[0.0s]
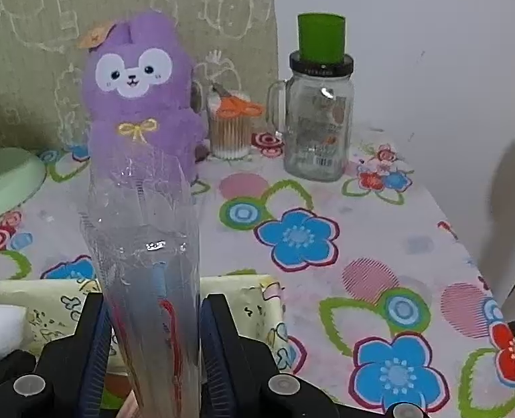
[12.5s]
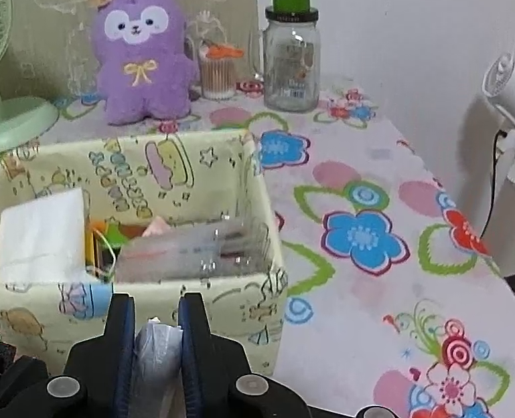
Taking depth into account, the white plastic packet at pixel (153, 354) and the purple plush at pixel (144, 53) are 48 cm apart.
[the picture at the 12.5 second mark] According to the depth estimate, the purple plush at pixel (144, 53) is 51 cm from the camera.
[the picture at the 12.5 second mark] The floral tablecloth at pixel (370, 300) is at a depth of 31 cm.
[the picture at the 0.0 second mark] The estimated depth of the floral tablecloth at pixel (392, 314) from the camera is 33 cm.
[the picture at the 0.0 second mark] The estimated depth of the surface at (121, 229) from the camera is 8 cm.
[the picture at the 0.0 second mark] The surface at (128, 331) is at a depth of 9 cm.
